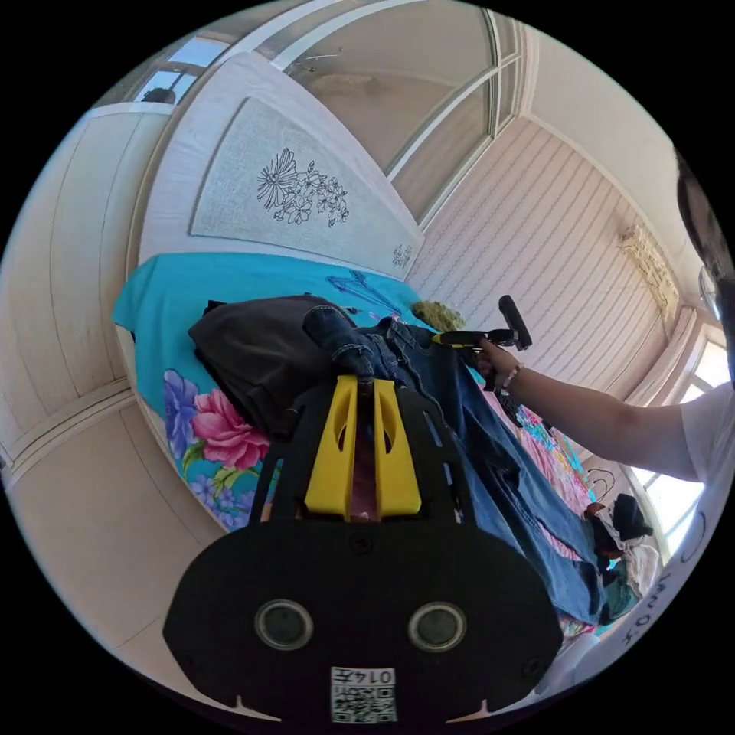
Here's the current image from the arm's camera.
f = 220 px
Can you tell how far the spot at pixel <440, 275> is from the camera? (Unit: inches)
I'd say 91.3 in.
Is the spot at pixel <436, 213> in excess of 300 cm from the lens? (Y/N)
N
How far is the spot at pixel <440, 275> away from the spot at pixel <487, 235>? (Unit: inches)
Somewhere around 28.9 in.
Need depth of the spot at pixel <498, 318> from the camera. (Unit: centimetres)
Depth: 218.2 cm.
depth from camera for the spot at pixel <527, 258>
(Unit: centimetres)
It's about 180.3 cm away.
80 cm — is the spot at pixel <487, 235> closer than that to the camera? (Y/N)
N
